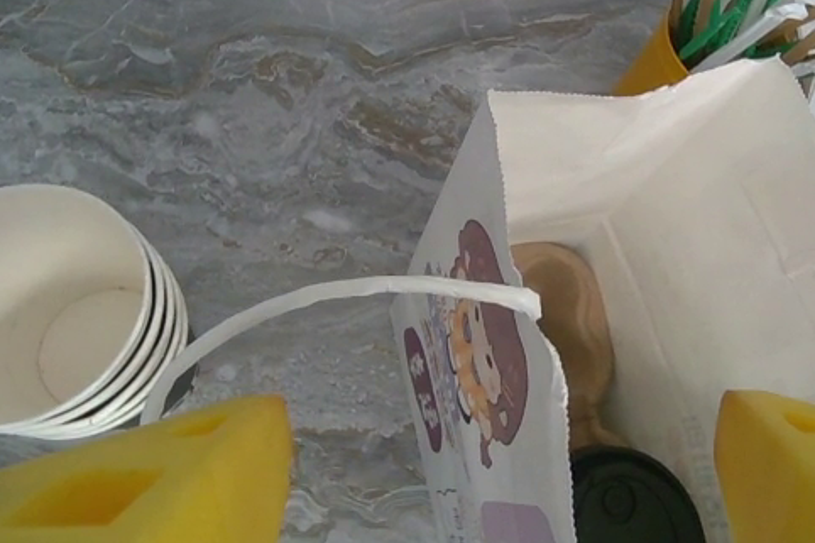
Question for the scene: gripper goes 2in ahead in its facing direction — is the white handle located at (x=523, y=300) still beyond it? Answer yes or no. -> Yes
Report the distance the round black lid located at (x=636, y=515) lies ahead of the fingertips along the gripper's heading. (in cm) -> 13.1cm
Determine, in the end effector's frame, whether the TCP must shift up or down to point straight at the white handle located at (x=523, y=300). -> Down
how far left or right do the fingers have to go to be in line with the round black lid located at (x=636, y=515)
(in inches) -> Right by 2.4in
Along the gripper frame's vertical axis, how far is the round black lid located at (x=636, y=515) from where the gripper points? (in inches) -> Down by 7.3in
